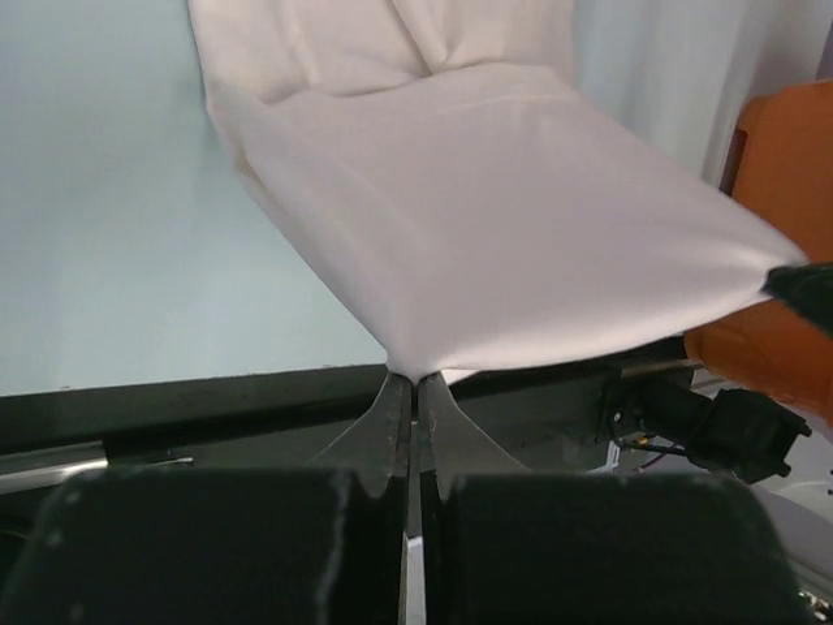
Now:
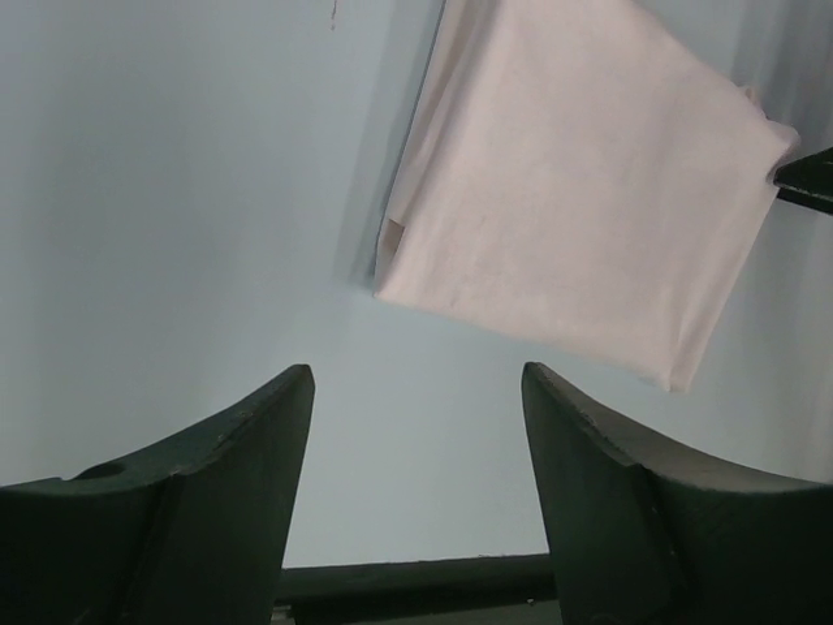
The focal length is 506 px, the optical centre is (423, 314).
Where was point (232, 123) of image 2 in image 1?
out of view
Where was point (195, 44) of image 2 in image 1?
out of view
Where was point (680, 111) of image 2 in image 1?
out of view
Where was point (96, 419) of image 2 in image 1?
out of view
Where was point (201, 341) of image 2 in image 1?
out of view
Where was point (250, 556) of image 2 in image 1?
on the gripper
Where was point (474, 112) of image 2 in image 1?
out of view
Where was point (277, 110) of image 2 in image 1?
out of view
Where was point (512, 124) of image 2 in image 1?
out of view
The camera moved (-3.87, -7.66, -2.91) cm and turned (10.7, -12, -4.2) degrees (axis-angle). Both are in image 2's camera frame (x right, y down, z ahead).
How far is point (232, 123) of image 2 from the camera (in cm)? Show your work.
Match in image 1: out of view, so can't triangulate
Estimated depth ≈ 24.5 cm
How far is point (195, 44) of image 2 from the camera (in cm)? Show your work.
Match in image 1: out of view, so can't triangulate
Estimated depth ≈ 23.4 cm
